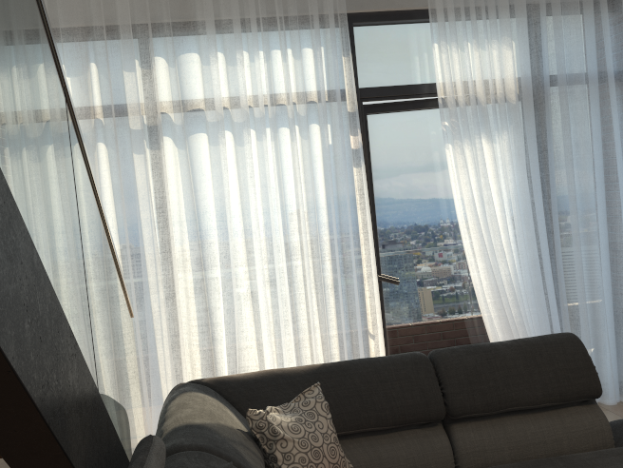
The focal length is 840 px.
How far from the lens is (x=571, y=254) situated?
502 centimetres

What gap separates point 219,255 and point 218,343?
0.52 m

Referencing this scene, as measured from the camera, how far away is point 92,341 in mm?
2224

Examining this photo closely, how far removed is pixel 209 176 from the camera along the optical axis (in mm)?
4822

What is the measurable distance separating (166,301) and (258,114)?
1.15 m

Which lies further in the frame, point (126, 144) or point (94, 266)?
point (126, 144)

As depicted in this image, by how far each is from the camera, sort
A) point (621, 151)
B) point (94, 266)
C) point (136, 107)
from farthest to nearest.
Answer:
point (621, 151) > point (136, 107) > point (94, 266)

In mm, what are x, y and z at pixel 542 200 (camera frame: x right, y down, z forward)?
(1369, -200, 4914)

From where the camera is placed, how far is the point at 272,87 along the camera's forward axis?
187 inches

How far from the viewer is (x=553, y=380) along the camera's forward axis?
326cm

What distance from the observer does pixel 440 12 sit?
481 cm

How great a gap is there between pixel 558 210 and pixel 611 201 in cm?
32

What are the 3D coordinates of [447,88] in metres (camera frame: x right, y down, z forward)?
(0.78, -0.83, 4.82)

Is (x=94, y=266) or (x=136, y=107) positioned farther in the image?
(x=136, y=107)

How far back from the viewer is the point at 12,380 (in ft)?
3.99

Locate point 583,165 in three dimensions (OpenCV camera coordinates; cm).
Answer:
(163, -41, 495)

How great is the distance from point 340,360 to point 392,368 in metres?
1.56

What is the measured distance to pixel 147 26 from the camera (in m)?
4.65

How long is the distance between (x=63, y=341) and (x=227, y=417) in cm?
139

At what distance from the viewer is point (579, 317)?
16.5 feet

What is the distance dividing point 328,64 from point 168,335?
5.76 ft

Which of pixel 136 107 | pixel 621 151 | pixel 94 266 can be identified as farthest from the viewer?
pixel 621 151
